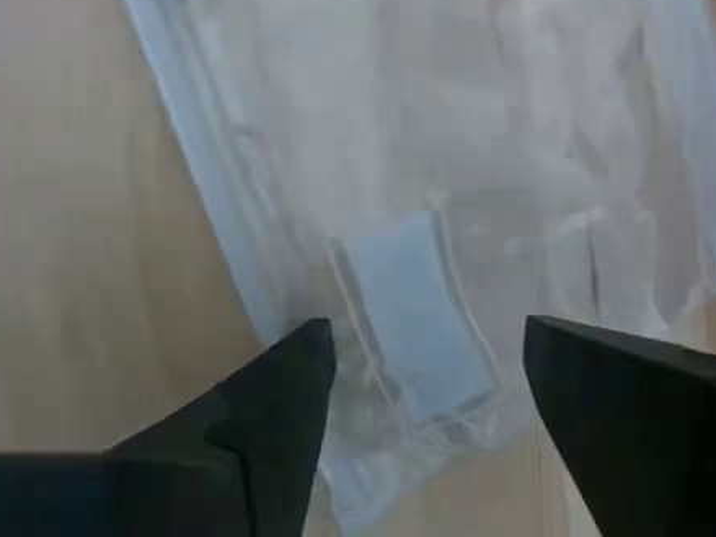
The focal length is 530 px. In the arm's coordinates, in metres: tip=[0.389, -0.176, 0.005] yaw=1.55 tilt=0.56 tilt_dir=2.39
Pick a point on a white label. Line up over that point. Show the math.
White label: at (413, 317)
Where the gripper would land: (426, 336)
Error right in the picture ≈ 0.002 m
Error up in the picture ≈ 0.003 m
Picture right, in the arm's axes = (cos(yaw), sin(yaw)) = (cos(1.55), sin(1.55)) = (0.021, 1.000)
Picture up, in the arm's axes = (-sin(yaw), cos(yaw)) = (-1.000, 0.021)
Move = error right · picture right + error up · picture up = 0.002 · (0.021, 1.000) + 0.003 · (-1.000, 0.021) = (-0.003, 0.002) m
Goal = tip + move = (0.389, -0.176) + (-0.003, 0.002) = (0.386, -0.174) m
Length of the move = √((-0.003)² + 0.002²) = 0.004 m
Lined up before moving (within 0.02 m)? 0.004 < 0.02, so yes
